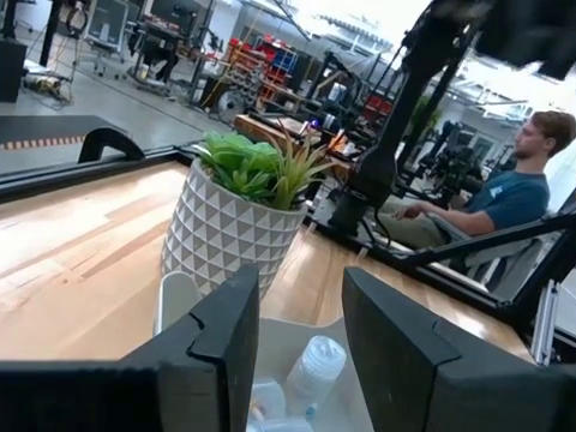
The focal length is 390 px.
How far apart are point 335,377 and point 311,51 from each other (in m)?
4.55

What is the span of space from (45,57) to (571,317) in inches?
204.70

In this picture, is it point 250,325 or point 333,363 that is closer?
point 250,325

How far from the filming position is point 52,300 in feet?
1.01

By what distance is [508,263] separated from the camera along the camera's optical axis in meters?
1.83

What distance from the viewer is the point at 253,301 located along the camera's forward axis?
9.3cm

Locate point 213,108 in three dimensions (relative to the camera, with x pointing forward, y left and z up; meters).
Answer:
(4.545, 0.890, 1.262)

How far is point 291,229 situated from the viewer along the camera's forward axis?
386mm

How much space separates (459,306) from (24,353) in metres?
0.66

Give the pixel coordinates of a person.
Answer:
(508, 180)

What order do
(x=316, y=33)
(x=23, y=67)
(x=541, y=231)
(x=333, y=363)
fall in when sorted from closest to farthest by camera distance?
(x=333, y=363), (x=541, y=231), (x=23, y=67), (x=316, y=33)

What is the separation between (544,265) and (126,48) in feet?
16.18

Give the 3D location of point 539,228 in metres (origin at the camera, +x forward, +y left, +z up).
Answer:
(0.688, -0.434, -0.022)

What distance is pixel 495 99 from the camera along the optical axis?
4.03 meters

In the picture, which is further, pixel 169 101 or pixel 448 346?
pixel 169 101

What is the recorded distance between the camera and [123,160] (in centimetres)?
62.6

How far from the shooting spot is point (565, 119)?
1.72 m

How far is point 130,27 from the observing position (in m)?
4.42
